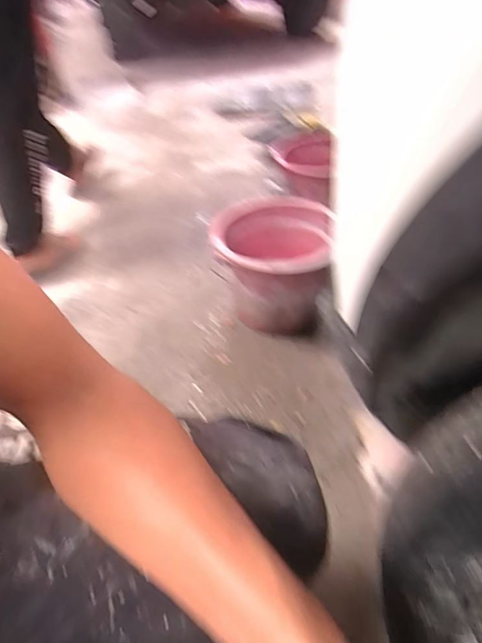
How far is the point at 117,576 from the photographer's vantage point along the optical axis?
26.5 centimetres

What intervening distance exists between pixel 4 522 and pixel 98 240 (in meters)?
1.089

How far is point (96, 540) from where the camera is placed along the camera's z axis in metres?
0.272

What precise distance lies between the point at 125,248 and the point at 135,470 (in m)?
1.051

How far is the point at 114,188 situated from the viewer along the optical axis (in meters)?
1.468

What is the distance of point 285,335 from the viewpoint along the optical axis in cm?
86.8

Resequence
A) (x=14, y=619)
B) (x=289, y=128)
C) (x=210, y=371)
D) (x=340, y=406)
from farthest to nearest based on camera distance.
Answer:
(x=289, y=128) > (x=210, y=371) > (x=340, y=406) > (x=14, y=619)

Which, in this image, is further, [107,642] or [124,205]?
[124,205]

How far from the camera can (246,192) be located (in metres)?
1.401

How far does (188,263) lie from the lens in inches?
42.41

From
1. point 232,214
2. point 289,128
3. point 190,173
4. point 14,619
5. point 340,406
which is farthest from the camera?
point 289,128

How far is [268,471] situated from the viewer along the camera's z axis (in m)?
0.303

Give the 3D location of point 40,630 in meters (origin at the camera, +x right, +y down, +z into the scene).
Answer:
(-0.134, 0.207, 0.246)

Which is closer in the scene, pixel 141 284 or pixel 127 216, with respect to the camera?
pixel 141 284

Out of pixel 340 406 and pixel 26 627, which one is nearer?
pixel 26 627

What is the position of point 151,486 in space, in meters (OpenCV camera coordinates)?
(-0.056, 0.102, 0.232)

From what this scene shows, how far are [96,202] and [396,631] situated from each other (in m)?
1.479

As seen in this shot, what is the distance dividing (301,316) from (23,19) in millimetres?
838

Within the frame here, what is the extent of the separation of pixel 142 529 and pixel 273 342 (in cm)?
65.3

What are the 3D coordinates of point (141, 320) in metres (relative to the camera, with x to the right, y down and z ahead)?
(-0.253, -0.002, 0.946)

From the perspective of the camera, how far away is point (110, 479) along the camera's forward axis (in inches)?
9.32

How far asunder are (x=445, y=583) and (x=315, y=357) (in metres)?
0.554

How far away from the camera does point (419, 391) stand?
431 millimetres
